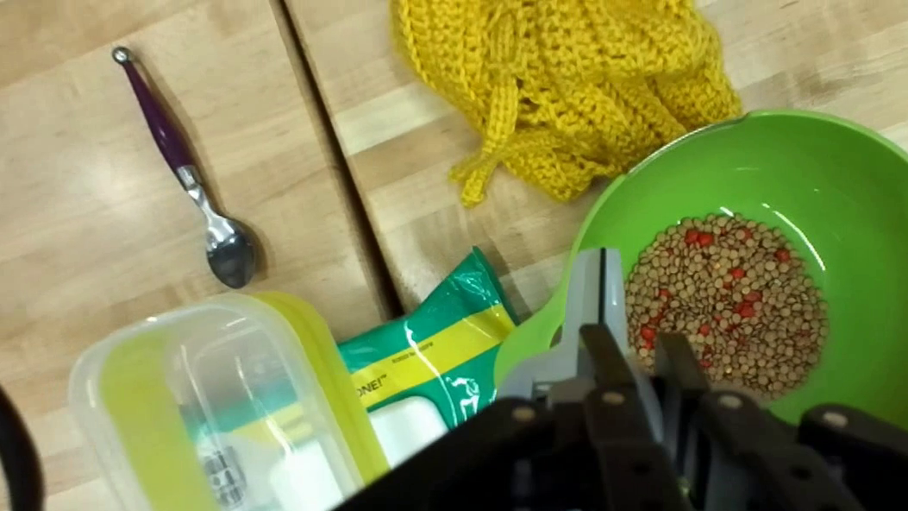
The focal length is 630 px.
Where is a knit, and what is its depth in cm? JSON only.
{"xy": [579, 78], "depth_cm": 31.0}
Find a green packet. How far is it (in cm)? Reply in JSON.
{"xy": [426, 355], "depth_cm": 35.7}
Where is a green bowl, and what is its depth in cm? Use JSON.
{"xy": [898, 231], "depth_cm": 31.1}
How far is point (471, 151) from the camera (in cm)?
39.2
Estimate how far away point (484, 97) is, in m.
0.33
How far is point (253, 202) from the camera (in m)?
0.41
